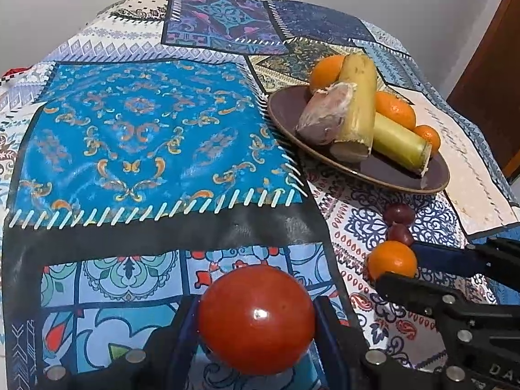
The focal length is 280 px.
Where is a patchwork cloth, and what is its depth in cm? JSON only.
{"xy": [128, 171], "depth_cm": 18.5}
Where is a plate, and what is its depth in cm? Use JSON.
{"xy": [285, 105], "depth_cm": 25.3}
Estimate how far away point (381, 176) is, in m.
0.220
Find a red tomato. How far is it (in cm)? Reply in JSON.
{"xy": [255, 315], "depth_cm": 9.8}
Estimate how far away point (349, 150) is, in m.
0.200
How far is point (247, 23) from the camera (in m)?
0.404
